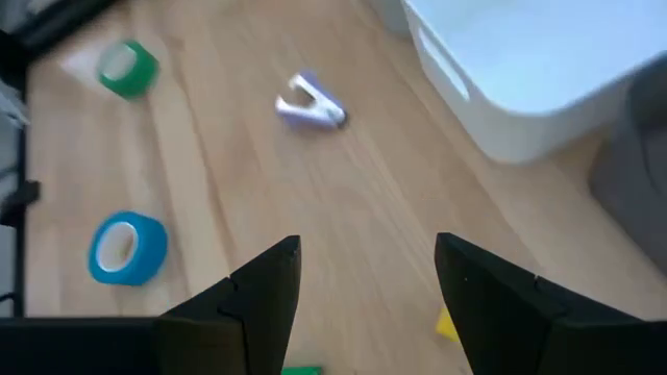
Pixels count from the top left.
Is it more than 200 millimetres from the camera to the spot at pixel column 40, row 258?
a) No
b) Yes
b
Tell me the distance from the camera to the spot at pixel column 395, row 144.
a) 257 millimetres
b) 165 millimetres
a
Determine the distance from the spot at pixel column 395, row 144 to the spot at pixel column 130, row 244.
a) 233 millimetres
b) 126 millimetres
a
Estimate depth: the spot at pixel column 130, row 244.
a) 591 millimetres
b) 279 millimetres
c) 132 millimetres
b
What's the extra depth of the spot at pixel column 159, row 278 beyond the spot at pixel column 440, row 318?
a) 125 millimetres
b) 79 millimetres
b
